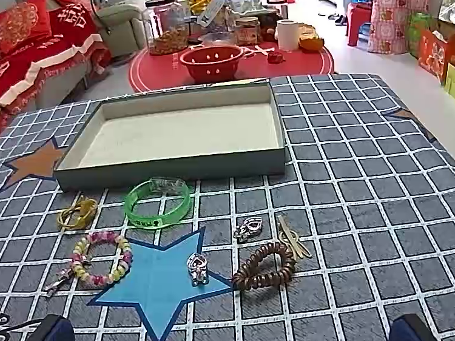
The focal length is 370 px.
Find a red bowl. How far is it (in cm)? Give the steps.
Position in the image: (208, 65)
Endpoints: (182, 64), (238, 64)
Size in pixels = 238 - 182 = 56 px
True size ≈ 14.6 cm
Distance = focal length * true size / size in pixels = 370 * 14.6 / 56 = 96.5 cm
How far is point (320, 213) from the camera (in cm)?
37.3
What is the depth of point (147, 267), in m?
0.341
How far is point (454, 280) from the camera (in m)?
0.288
